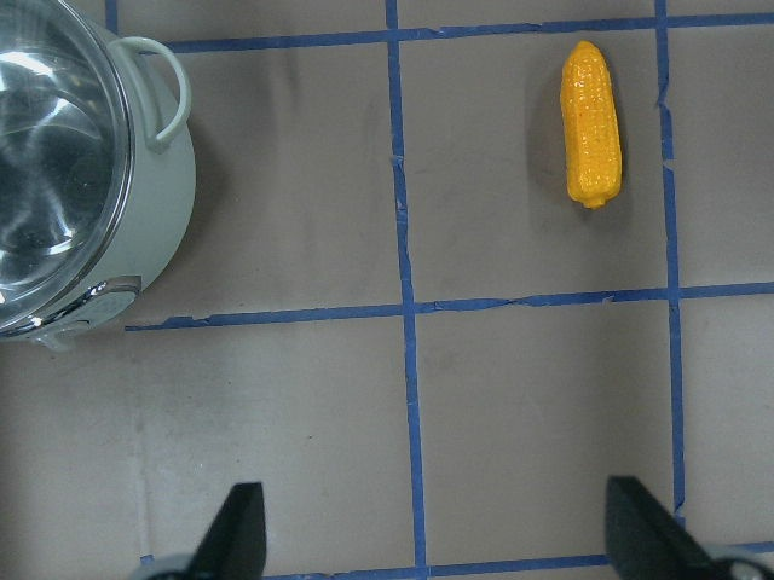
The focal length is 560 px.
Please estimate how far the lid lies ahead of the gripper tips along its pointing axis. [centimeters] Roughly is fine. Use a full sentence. For the fingertips to be even with the lid, the arm must advance 25 centimeters.
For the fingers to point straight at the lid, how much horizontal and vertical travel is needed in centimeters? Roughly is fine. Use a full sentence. The alignment correction needed for the lid in the gripper's own frame is 24 centimeters to the left and 17 centimeters up.
